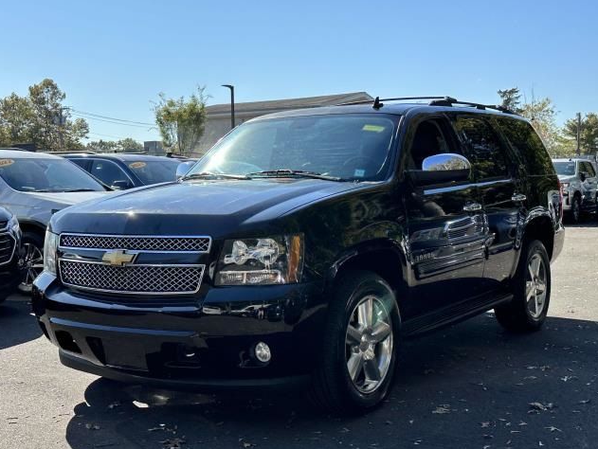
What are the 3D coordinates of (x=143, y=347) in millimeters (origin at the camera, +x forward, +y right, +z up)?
(3561, -806, -636)

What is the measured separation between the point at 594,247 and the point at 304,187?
10554 mm

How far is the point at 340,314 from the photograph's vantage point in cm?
377

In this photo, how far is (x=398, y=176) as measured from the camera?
14.7 ft

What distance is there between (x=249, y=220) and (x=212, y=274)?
0.34m

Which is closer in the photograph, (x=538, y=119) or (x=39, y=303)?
(x=39, y=303)

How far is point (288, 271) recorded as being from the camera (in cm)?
356

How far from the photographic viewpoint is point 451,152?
5257 millimetres

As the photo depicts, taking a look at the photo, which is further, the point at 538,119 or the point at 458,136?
the point at 538,119

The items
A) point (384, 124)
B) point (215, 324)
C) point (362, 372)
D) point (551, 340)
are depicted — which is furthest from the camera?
point (551, 340)

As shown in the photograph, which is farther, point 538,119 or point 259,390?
point 538,119

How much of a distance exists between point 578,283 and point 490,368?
4467 millimetres

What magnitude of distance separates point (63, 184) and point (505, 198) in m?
6.13

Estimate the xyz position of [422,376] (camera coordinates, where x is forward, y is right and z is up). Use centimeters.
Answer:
(493, 88, -109)

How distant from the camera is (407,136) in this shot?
477 cm

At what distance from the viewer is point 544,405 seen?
4.28 metres

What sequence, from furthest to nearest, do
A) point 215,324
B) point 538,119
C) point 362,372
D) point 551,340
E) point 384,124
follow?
point 538,119 → point 551,340 → point 384,124 → point 362,372 → point 215,324

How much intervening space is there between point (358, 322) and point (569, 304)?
4.47m

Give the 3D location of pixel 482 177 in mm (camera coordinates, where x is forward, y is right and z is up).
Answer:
(5460, 1462, 373)

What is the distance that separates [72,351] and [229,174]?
1.67 m

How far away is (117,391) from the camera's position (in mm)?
4575

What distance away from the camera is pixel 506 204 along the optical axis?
223 inches

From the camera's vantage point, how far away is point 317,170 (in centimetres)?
464
